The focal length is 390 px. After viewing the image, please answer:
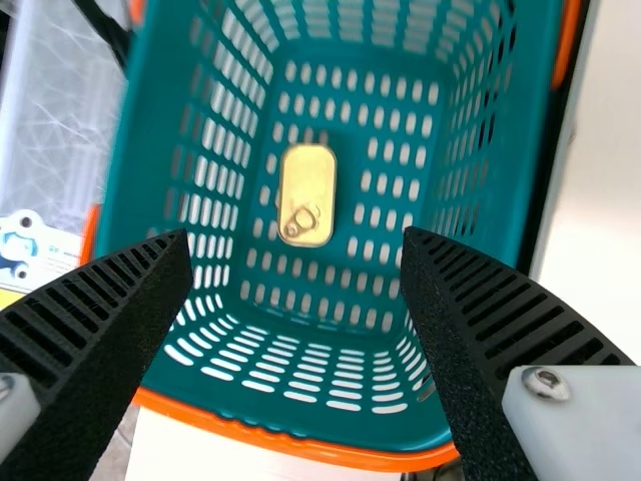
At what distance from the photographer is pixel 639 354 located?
20.3cm

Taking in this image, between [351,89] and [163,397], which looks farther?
[351,89]

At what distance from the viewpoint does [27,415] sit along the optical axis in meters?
0.065

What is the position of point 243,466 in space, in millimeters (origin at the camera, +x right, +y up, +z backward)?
(-68, -205, -342)

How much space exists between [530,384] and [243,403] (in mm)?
235

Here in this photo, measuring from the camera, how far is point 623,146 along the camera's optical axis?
0.206 meters

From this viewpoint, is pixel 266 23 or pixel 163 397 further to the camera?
pixel 266 23

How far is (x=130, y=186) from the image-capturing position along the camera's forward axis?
26.3 cm

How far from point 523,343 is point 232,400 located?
0.754 feet

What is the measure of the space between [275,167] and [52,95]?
0.325m

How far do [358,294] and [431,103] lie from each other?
190 millimetres

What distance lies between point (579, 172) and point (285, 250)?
24.5 centimetres

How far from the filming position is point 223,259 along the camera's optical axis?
1.193 feet

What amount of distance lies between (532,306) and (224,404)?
22.8 cm

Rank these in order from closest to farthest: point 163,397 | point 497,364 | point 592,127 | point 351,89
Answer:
point 497,364 → point 592,127 → point 163,397 → point 351,89

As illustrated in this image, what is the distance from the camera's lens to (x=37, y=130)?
479mm

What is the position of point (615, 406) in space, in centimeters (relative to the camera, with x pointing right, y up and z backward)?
(4.8, -2.8, -6.3)

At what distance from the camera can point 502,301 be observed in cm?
9.3

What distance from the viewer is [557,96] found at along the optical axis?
219 mm

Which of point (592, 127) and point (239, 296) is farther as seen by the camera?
point (239, 296)

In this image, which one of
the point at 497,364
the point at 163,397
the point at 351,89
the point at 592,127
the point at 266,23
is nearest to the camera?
the point at 497,364

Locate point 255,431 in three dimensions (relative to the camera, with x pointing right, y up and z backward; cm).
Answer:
(-4.2, -12.7, -25.0)

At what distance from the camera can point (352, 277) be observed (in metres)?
0.367
